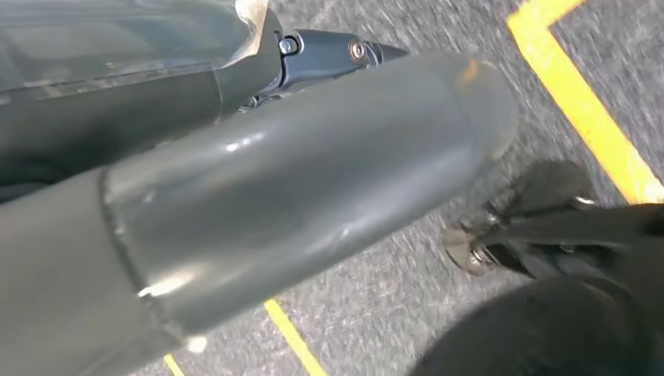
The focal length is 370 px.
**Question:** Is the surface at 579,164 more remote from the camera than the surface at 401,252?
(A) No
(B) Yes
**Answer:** A

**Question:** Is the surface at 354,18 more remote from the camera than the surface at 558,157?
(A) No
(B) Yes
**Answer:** B

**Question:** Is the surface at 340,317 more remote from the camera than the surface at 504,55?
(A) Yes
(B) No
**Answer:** A

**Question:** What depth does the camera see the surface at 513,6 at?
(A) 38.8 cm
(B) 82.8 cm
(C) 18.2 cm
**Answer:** A

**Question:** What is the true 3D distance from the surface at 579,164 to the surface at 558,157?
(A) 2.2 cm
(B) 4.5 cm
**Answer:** A

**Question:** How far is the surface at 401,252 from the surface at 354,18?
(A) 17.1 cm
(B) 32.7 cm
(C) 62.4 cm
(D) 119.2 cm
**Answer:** B

